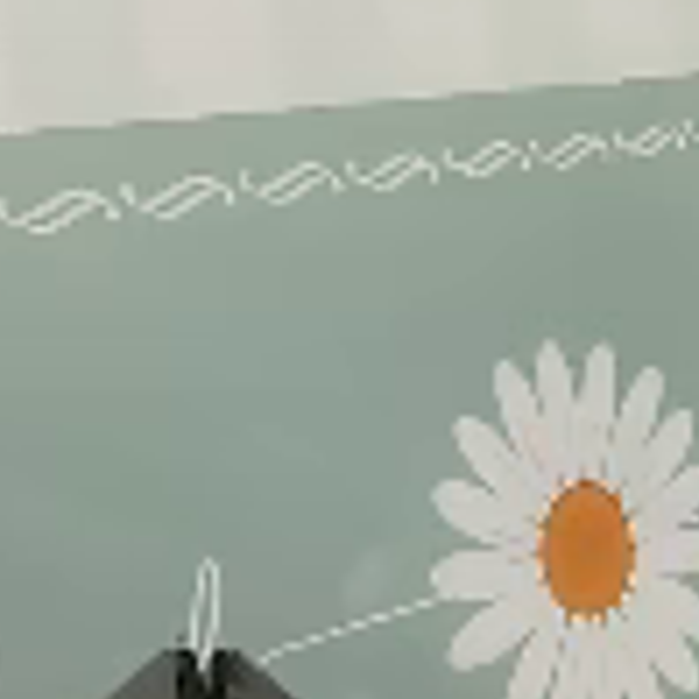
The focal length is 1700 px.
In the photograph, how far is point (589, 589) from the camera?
19.01 inches

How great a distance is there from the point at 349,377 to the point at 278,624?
6.7cm

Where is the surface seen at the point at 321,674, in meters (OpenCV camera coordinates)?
(-0.007, 0.081, 0.418)

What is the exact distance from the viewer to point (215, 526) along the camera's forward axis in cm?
40.3

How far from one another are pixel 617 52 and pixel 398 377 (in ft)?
0.442

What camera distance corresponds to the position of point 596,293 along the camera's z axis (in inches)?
19.62

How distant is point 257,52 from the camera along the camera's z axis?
0.428m

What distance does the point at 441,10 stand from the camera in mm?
470

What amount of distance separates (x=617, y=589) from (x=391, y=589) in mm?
86

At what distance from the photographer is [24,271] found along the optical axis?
378 mm

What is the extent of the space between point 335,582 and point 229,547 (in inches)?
1.33

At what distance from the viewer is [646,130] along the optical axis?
51.9 centimetres

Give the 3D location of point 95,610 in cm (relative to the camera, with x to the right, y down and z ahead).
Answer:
(-5.7, 5.9, 37.9)

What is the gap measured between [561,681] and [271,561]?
106 mm

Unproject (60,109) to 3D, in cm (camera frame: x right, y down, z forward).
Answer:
(-6.6, -5.5, 38.9)

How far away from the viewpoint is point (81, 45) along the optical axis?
1.294 ft

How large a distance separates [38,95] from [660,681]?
0.250m

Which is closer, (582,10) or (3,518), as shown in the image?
(3,518)

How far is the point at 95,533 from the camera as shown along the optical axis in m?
0.381
